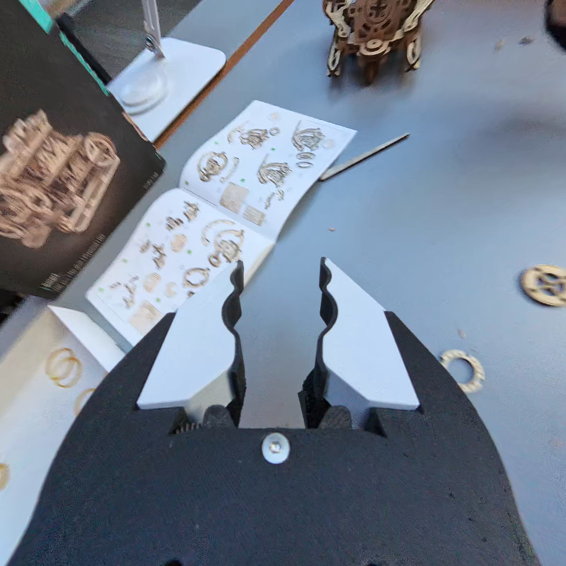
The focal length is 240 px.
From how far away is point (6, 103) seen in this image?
167 millimetres

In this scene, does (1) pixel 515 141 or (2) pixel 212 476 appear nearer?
(2) pixel 212 476

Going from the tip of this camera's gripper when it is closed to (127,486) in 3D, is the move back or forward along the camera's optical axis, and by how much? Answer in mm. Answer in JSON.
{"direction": "back", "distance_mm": 108}

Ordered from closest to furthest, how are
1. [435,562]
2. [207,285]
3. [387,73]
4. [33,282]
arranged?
[435,562]
[207,285]
[33,282]
[387,73]

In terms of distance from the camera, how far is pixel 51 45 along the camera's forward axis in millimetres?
171

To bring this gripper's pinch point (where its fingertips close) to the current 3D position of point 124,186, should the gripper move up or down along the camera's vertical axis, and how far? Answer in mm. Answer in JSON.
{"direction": "up", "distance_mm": 91}

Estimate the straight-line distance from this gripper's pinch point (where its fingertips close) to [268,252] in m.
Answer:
0.073

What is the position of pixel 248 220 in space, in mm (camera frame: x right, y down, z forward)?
(-34, -62, 236)

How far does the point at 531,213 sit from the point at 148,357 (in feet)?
0.900

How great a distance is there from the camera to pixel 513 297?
0.558 ft

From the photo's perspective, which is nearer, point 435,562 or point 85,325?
point 435,562

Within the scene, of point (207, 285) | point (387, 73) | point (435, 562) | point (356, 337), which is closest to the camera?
point (435, 562)

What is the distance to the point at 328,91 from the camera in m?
0.278

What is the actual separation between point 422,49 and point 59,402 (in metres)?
0.526

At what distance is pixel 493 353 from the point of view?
162 mm

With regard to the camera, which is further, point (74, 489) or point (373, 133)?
point (373, 133)

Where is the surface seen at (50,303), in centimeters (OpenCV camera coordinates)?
(-25.5, 2.2, 26.0)

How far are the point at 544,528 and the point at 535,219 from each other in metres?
0.199

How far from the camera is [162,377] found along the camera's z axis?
6.9cm

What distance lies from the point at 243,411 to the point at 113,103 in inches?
11.55

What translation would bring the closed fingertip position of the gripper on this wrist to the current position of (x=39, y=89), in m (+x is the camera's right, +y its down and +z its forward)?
(-0.180, -0.129, 0.024)

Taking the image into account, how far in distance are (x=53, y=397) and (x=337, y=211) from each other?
31.8cm

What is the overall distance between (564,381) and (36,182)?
16.27 inches

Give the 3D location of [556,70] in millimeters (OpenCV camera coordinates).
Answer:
(259, -202, 225)

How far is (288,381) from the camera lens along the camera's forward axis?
0.184 metres

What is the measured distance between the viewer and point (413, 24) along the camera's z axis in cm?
23.5

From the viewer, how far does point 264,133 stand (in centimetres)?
27.1
